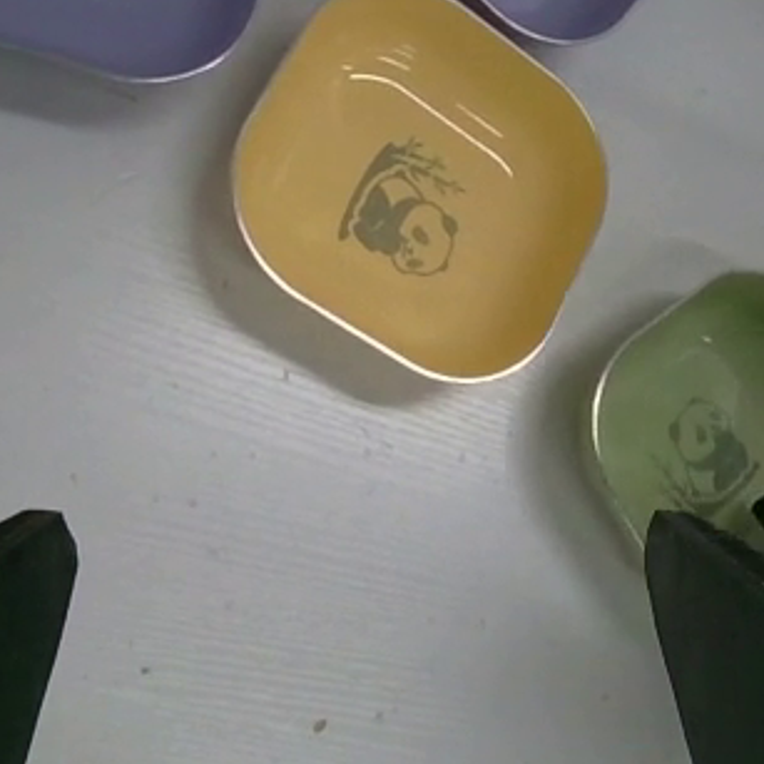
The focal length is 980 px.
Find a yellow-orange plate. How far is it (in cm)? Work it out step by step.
Pixel: (421, 172)
Endpoints: (270, 84), (575, 272)
Span in the image = sqrt((575 - 270)^2 + (272 - 84)^2) = 358 px
Real span ≈ 14.0 cm
Depth = focal length * real span / span in the image = 980 * 14.0 / 358 = 38.3 cm
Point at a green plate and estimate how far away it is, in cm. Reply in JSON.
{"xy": [730, 404], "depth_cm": 45.5}
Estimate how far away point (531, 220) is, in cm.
41.5
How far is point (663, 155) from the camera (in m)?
0.457
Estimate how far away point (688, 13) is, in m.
0.472
